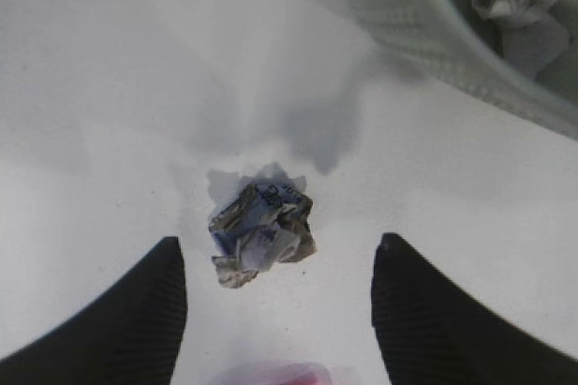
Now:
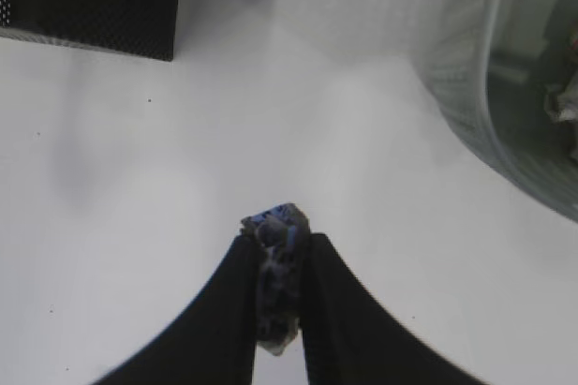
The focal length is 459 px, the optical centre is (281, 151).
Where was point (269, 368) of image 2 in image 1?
hidden
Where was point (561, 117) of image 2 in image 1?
[493, 11]
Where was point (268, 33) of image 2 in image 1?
out of view
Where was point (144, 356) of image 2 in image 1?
on the gripper
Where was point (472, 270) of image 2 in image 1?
[375, 215]
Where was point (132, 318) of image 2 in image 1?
out of view
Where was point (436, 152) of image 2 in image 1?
[337, 64]
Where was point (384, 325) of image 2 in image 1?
on the gripper
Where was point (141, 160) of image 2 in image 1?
out of view
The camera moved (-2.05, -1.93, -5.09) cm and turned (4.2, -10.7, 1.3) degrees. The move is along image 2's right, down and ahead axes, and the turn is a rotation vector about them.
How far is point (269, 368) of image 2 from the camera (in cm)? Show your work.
Same point in image 1: hidden, so can't triangulate
Depth ≈ 22.2 cm
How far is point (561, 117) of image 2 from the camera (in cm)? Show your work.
Same point in image 1: (493, 11)
Lens distortion: small
Without the rotation = (493, 11) rotated by (-4.2, 10.7, -1.3) degrees = (599, 27)
Disparity in y = 27 − 117 = -90 px
Pixels from centre = 27 − 151 = -124 px
Depth = (focal length × move down − pixels from centre × move ahead) ÷ disparity = (459 × (-1.93) − (-124) × (-5.09)) ÷ (-90) = (-885.87 − 631.16) ÷ (-90) = -1517.03 ÷ (-90) = 16.9 cm
